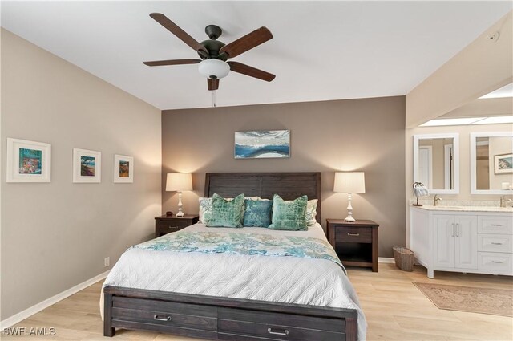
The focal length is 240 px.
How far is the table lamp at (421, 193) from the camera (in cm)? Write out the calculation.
Edges: (420, 182), (421, 206)
True size ≈ 36.6 cm
Apparent size = √((421 − 420)² + (206 − 182)²) = 24 px
Distance = focal length × true size ÷ apparent size = 240 × 36.6 ÷ 24 = 366.0 cm
